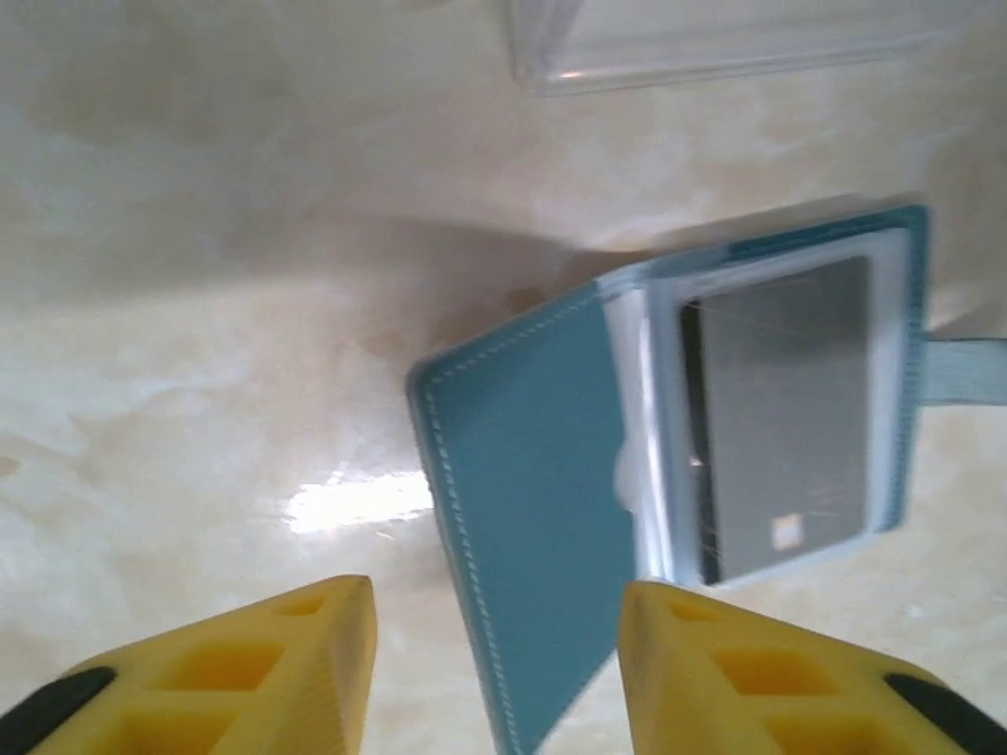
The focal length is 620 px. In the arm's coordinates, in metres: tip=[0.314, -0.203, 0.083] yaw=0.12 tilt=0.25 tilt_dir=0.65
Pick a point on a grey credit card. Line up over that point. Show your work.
Grey credit card: pixel (778, 365)
Going straight down, the gripper lands at: (462, 504)
Offset right in the image ~ 0.089 m
Offset up in the image ~ 0.014 m
Image right, in the arm's axes = (cos(yaw), sin(yaw)) = (cos(0.12), sin(0.12)) = (0.993, 0.120)
Image up, in the arm's axes = (-sin(yaw), cos(yaw)) = (-0.120, 0.993)
Move = offset right * image right + offset up * image up = 0.089 * (0.993, 0.120) + 0.014 * (-0.120, 0.993) = (0.087, 0.025) m
New position = tip + move = (0.314, -0.203) + (0.087, 0.025) = (0.401, -0.178) m
Length of the move = sqrt(0.087**2 + 0.025**2) = 0.091 m
Already lined up (within 0.02 m)? 0.091 >= 0.02, so no
